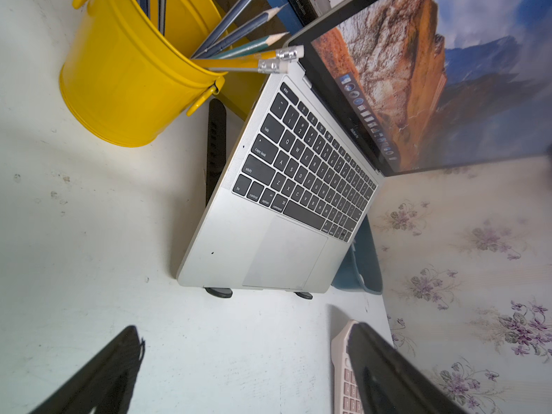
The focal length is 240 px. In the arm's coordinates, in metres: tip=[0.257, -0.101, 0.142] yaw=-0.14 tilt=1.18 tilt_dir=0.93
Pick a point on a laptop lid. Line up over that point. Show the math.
Laptop lid: at (432, 77)
Going straight down, the gripper lands at: (111, 332)
Gap right in the picture ≈ 0.160 m
Gap up in the picture ≈ 0.216 m
Picture right, in the arm's axes = (cos(yaw), sin(yaw)) = (cos(-0.14), sin(-0.14)) = (0.990, -0.140)
Picture up, in the arm's axes = (-sin(yaw), cos(yaw)) = (0.140, 0.990)
Move = gap right * picture right + gap up * picture up = 0.160 * (0.990, -0.140) + 0.216 * (0.140, 0.990) = (0.189, 0.191) m
Goal = tip + move = (0.257, -0.101) + (0.189, 0.191) = (0.446, 0.090) m
Distance to move = sqrt(0.189^2 + 0.191^2) = 0.269 m
Lined up before the move (within 0.02 m)? 0.269 >= 0.02, so no
